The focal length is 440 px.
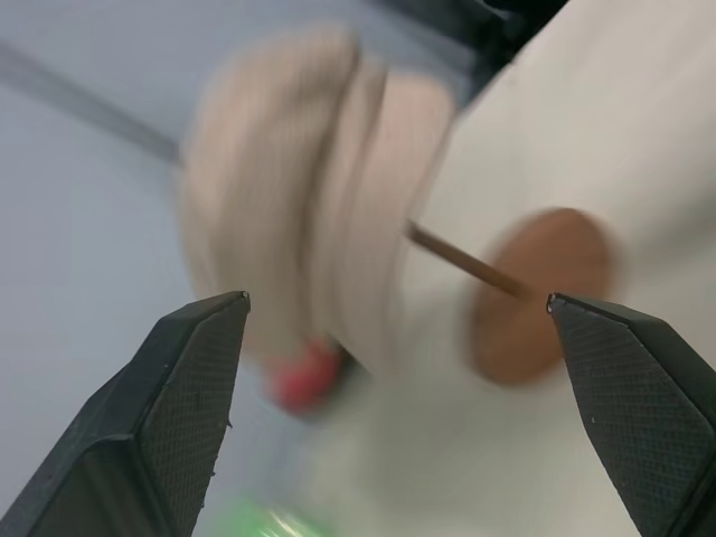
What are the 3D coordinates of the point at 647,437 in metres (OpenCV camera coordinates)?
(0.047, 0.027, 0.071)

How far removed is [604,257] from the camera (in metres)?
0.266

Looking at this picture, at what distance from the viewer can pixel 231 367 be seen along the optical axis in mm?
91

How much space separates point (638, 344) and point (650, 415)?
0.011 m

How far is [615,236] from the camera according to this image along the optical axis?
0.267 m

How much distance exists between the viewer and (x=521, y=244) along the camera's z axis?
32.9cm

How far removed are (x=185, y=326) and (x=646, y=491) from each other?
0.265ft

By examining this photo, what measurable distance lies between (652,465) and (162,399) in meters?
0.076

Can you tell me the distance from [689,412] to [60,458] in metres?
0.085

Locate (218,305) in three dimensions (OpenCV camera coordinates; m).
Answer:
(-0.027, 0.007, 0.087)

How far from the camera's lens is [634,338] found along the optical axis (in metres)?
0.074

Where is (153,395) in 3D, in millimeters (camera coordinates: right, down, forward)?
(-28, 17, 61)

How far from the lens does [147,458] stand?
5.8cm

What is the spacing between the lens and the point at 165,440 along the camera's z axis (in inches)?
2.45

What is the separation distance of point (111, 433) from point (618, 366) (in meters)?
0.082

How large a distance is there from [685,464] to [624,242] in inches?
9.06

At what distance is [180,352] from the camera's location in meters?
0.068

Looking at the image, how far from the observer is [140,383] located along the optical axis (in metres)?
0.063
